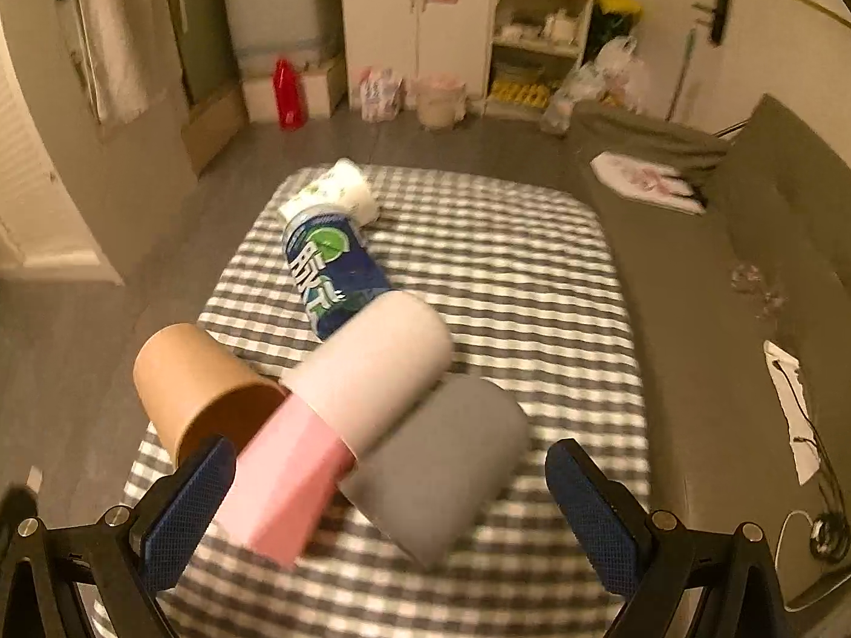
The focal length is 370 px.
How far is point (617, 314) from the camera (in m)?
0.311
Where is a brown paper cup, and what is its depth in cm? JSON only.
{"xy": [196, 392], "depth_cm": 18.2}
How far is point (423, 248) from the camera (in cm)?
36.3
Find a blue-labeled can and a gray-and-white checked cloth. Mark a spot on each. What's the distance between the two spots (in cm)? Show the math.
Blue-labeled can: pixel (337, 277), depth: about 25.4 cm
Gray-and-white checked cloth: pixel (511, 263), depth: about 35.0 cm
Offset across the image: about 15.8 cm
Depth offset = 35.0 - 25.4 = 9.6 cm
Distance = sqrt(offset across the image^2 + depth offset^2) = sqrt(15.8^2 + 9.6^2) = 18.5 cm
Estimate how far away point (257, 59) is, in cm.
142.8
